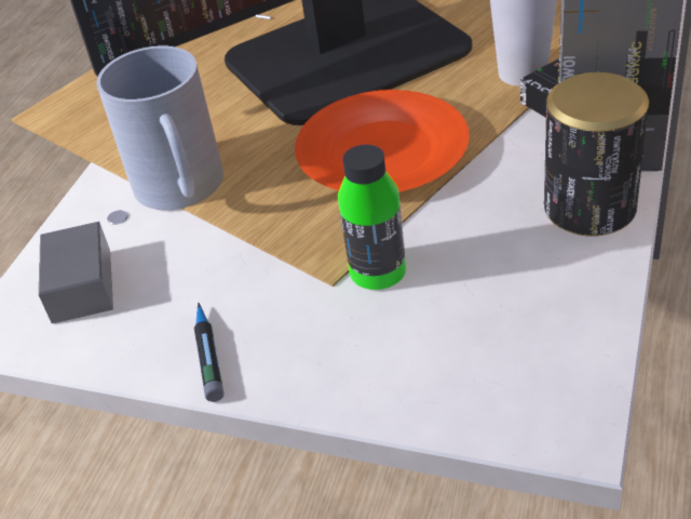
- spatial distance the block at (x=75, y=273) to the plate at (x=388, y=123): 32.1 cm
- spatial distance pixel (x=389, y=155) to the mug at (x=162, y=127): 20.3 cm
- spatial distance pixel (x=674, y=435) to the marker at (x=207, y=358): 90.1 cm
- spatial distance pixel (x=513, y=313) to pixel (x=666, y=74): 22.5 cm
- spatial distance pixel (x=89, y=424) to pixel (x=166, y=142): 83.6 cm
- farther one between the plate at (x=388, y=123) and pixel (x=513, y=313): the plate at (x=388, y=123)
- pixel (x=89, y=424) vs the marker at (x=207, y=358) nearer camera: the marker at (x=207, y=358)
